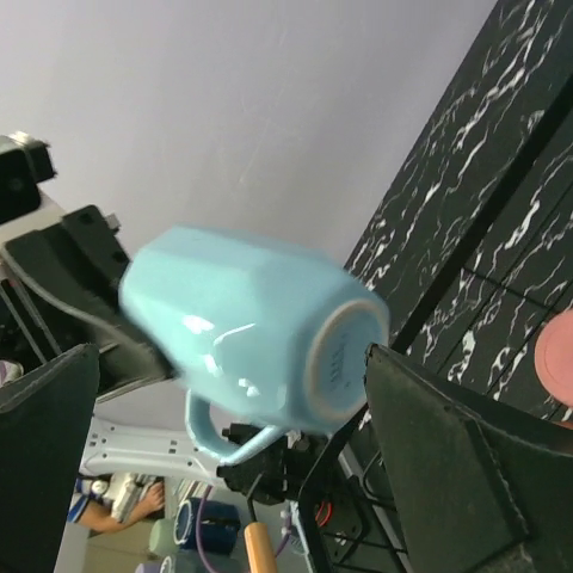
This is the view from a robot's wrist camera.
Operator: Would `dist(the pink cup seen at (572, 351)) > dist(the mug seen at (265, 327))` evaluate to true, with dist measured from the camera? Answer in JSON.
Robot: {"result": "yes"}
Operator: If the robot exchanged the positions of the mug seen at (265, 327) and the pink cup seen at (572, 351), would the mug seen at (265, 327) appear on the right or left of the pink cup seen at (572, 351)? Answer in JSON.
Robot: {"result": "right"}
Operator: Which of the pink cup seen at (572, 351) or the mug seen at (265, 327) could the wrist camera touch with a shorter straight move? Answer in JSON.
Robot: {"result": "the mug"}
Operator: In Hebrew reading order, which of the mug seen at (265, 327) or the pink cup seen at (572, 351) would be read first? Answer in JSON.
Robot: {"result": "the pink cup"}
